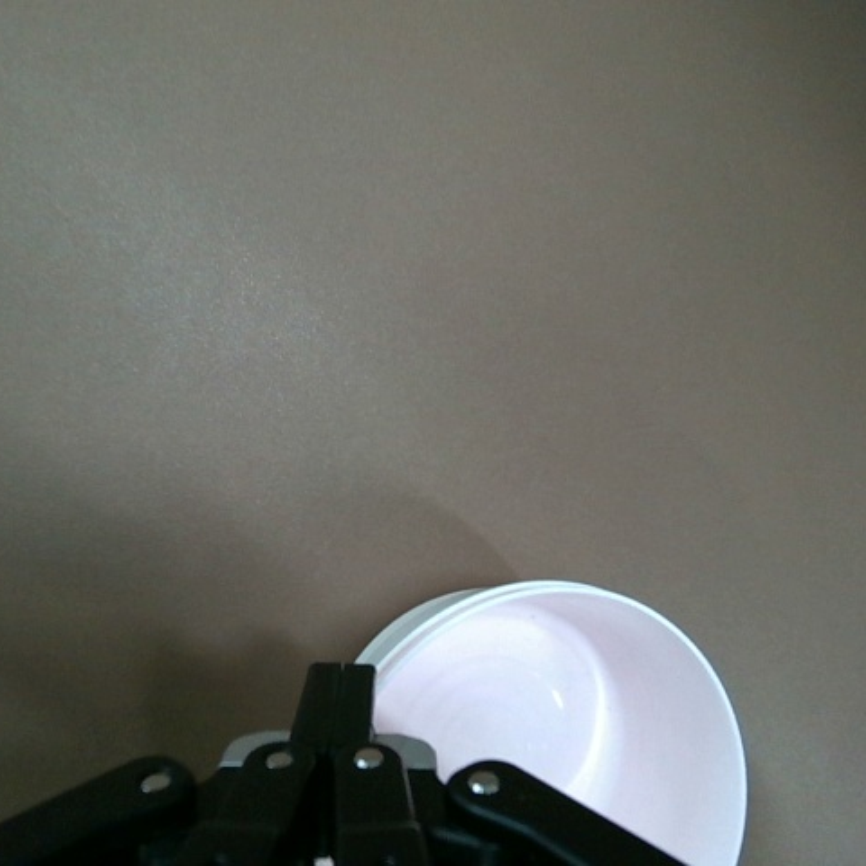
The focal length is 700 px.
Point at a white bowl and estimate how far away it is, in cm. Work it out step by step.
Pixel: (565, 681)
Edge pixels: (380, 633), (744, 761)
Size in the image = √((744 − 380)² + (761 − 633)²) = 386 px
Real size ≈ 11.1 cm
Distance from the camera = focal length × real size ÷ size in the image = 700 × 11.1 ÷ 386 = 20.1 cm
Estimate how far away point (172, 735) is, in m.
0.20
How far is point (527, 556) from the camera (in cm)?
22.6
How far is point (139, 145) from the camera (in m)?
0.20
